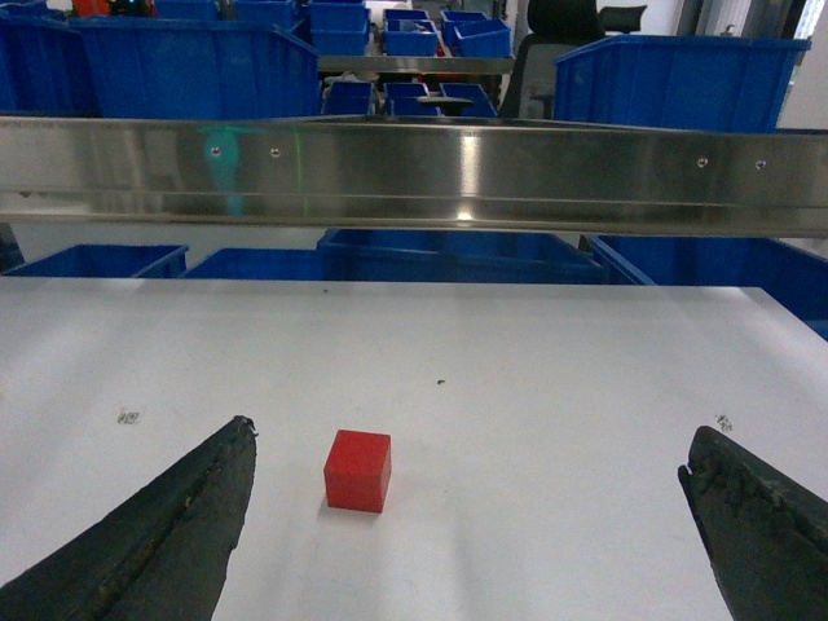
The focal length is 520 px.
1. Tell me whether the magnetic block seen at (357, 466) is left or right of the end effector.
Left.
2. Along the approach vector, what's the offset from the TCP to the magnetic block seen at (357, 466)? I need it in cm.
15.0 cm.
